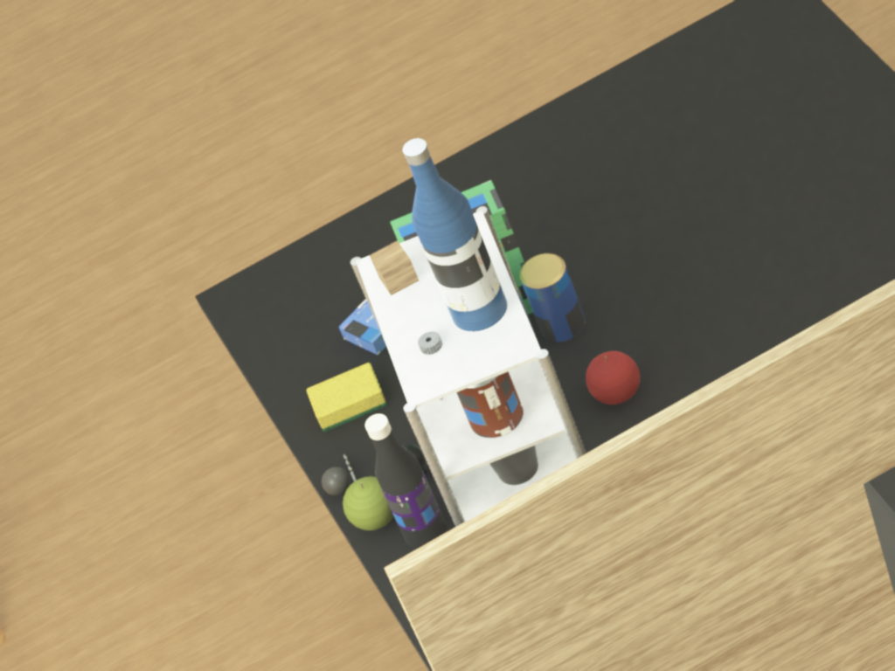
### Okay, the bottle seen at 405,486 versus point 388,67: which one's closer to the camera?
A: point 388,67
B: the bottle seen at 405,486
B

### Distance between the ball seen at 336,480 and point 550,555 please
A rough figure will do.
0.6 m

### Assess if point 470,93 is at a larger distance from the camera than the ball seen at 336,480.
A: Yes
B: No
A

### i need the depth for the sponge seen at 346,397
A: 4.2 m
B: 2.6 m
A

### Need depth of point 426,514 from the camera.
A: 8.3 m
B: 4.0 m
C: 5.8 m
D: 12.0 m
B

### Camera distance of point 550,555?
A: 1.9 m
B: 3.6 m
B

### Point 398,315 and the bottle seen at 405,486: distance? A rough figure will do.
0.2 m

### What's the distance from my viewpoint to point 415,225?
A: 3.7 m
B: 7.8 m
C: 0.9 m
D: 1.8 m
A

